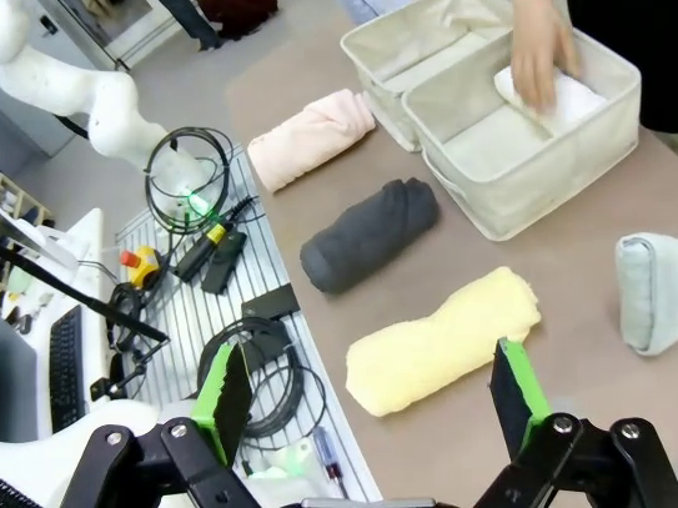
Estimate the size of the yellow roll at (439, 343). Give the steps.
Actual span ≈ 24.1 cm
Edges: (348, 391), (535, 295)
Span in pixels = √((535 − 348)² + (391 − 295)²) = 210 px
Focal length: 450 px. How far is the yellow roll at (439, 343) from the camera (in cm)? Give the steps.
Distance from the camera = focal length × actual span / span in pixels = 450 × 24.1 / 210 = 51.6 cm
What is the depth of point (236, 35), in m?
3.310
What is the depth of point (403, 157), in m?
0.751
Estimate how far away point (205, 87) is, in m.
3.025
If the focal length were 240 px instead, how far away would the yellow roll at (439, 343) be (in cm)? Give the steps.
Distance from the camera = focal length × actual span / span in pixels = 240 × 24.1 / 210 = 27.5 cm
